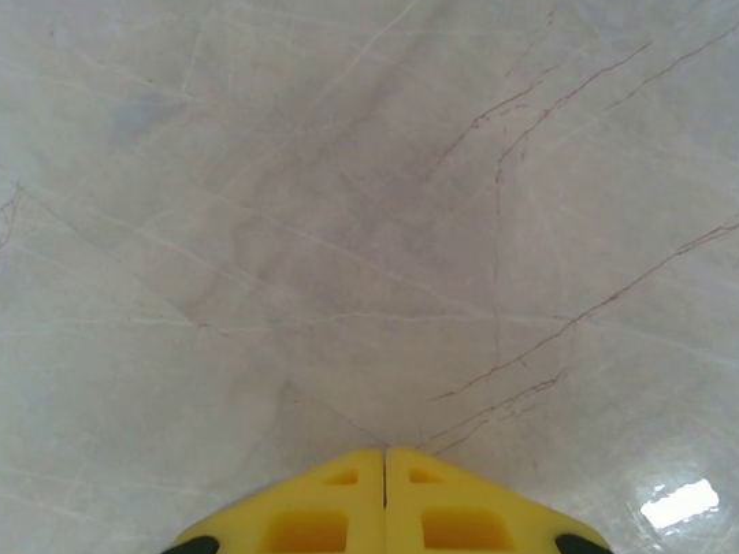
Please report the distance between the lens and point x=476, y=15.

8.4 cm

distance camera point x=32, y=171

9.5 cm

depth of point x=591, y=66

8.4 cm

